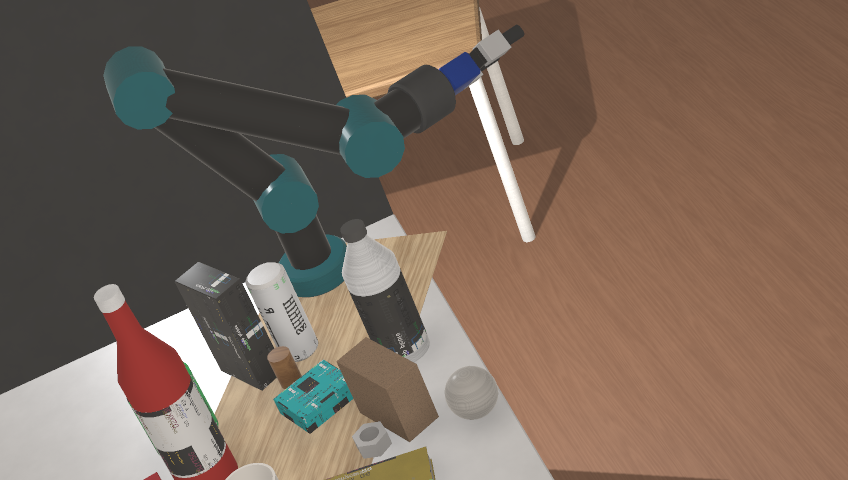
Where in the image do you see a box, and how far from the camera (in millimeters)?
(388, 388), 1777 millimeters

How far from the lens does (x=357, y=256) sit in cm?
186.0

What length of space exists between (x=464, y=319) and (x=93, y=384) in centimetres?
109.9

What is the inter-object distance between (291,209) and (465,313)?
109.7cm

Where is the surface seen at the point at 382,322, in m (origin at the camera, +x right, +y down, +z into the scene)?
(-0.051, 0.102, 1.899)

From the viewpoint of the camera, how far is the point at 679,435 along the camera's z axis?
8.666ft

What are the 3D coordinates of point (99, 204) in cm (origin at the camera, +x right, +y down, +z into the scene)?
(-46.9, -5.1, 222.2)

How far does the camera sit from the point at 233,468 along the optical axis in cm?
187.1

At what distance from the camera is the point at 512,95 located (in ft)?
12.161

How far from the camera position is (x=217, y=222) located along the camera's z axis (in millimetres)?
2294

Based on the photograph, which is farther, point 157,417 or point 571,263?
point 571,263

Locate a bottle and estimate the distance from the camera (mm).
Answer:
(165, 397), 1768 mm

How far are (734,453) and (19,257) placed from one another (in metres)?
1.203

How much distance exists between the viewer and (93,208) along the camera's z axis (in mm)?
2222

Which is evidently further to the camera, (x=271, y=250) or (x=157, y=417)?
(x=271, y=250)

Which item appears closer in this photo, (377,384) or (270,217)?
(377,384)

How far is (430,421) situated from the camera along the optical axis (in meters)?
1.837

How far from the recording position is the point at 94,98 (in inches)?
84.27

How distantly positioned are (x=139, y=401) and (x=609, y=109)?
1970 millimetres
